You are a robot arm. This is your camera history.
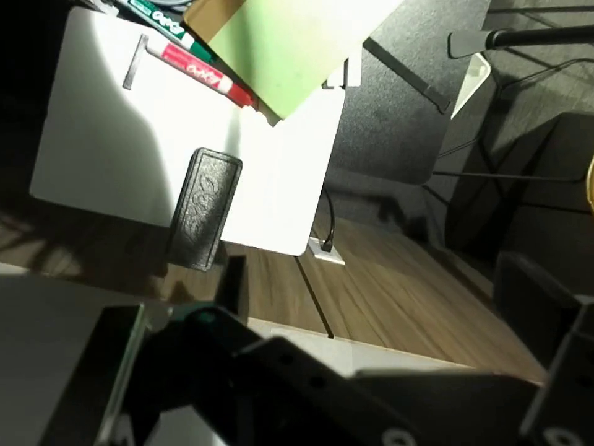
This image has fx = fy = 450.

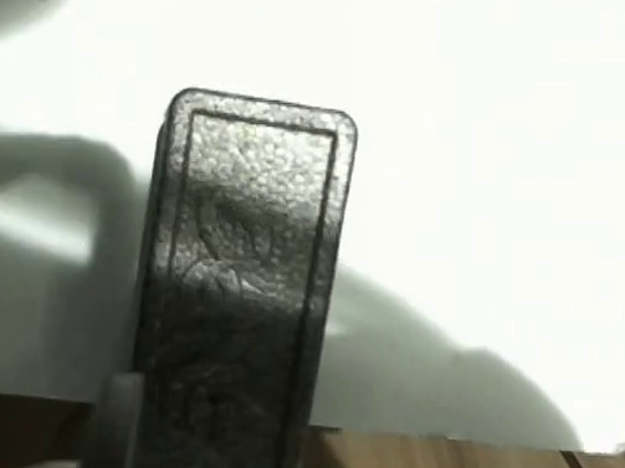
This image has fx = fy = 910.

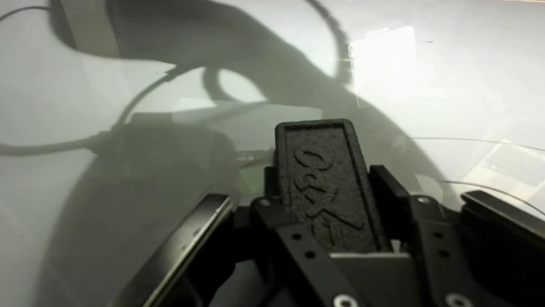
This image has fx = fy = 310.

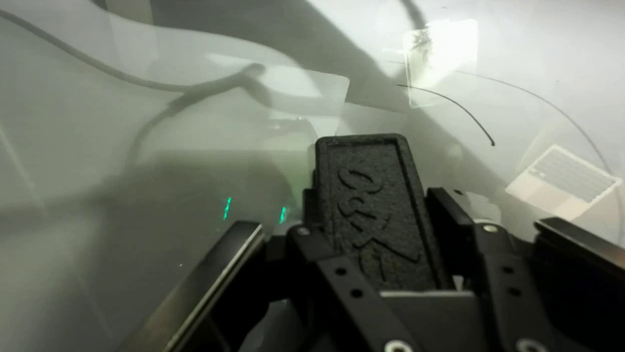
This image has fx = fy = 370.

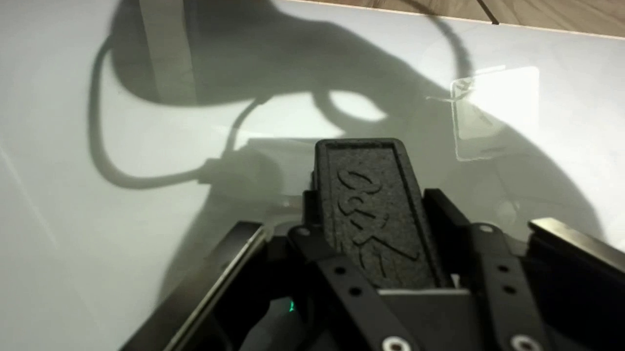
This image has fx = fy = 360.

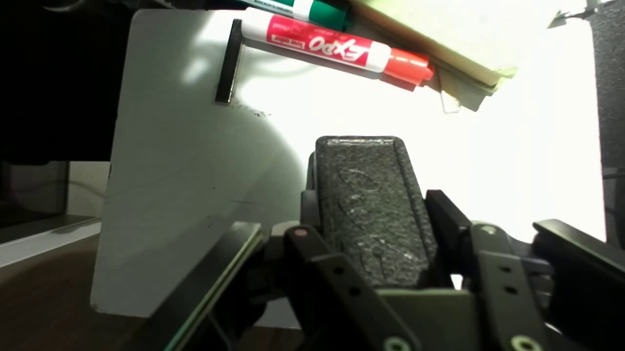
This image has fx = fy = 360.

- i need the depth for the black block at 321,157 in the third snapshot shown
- 16.6 cm
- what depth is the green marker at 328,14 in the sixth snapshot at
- 21.4 cm
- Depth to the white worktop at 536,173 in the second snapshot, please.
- 26.4 cm
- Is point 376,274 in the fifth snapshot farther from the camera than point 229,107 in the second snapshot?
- no
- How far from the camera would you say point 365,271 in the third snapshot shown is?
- 8.9 cm
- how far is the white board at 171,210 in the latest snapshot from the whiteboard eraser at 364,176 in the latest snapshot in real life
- 13.1 cm
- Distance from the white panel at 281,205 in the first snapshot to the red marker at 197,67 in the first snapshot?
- 16.9 cm
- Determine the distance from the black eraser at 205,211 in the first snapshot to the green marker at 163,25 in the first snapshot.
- 19.2 cm
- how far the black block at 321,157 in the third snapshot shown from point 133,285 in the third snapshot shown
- 11.0 cm
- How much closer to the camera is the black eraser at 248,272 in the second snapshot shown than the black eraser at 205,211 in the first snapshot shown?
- 23.5 cm
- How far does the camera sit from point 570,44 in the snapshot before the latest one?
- 51.8 cm
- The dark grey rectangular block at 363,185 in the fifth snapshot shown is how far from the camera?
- 16.8 cm
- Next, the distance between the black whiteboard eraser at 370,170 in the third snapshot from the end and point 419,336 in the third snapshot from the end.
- 10.0 cm
